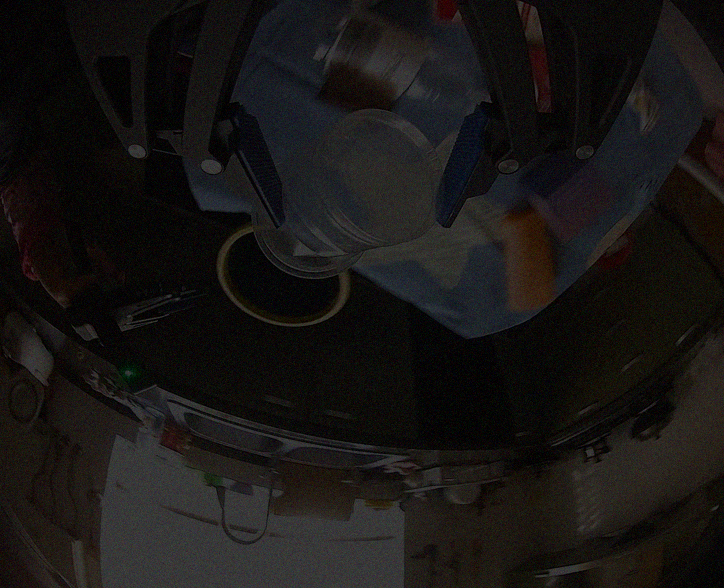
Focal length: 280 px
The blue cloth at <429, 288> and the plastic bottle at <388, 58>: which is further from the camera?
the blue cloth

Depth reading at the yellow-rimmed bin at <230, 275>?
roughly 0.440 metres

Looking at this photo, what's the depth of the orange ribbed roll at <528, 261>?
roughly 0.303 metres

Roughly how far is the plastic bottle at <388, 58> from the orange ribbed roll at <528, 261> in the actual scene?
roughly 0.277 metres

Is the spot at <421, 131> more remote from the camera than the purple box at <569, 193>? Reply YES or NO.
YES

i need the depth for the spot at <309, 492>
roughly 0.946 metres

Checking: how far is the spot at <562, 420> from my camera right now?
roughly 1.054 metres

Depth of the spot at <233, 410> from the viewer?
roughly 0.605 metres

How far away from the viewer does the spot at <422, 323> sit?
roughly 1.237 metres

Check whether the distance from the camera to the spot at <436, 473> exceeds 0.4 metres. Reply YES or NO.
YES

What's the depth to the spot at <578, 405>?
roughly 1.010 metres

